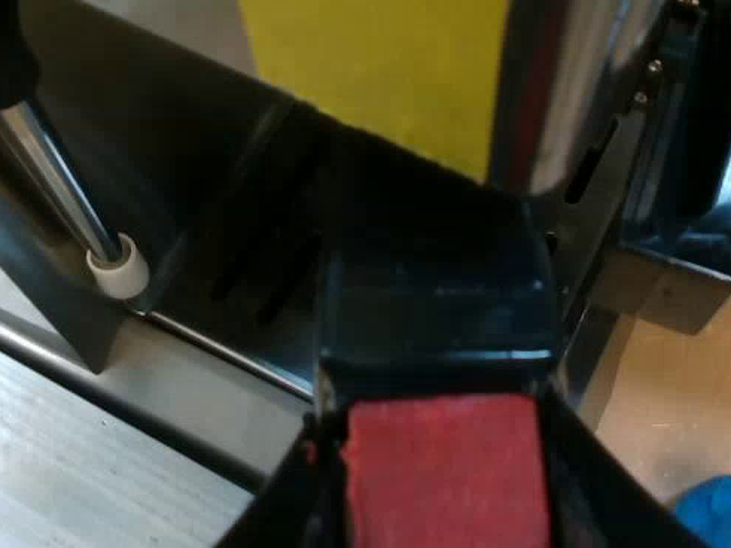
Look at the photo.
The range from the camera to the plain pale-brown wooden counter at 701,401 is 31cm.
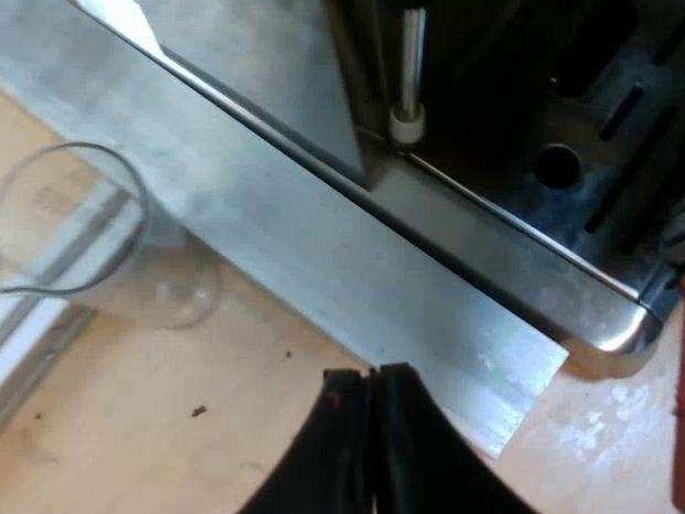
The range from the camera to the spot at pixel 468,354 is 26cm.
